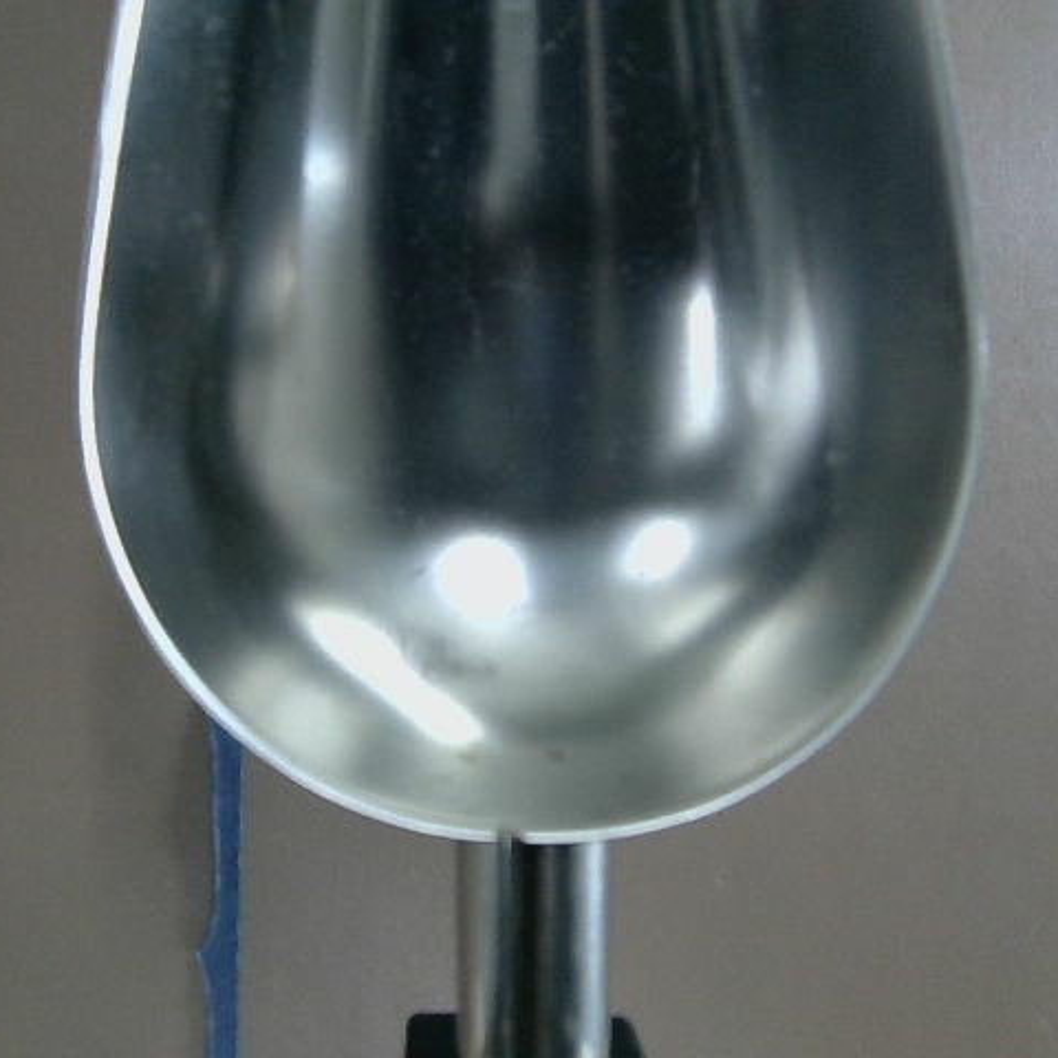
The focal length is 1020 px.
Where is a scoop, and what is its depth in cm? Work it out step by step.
Pixel: (532, 364)
Edge pixels: (102, 529), (955, 529)
Size in the image = 955 - 102 = 853 px
Real size: about 10.8 cm
Depth = focal length * real size / size in the image = 1020 * 10.8 / 853 = 12.9 cm
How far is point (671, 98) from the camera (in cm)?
13.6
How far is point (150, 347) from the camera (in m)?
0.13
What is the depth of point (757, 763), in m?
0.12
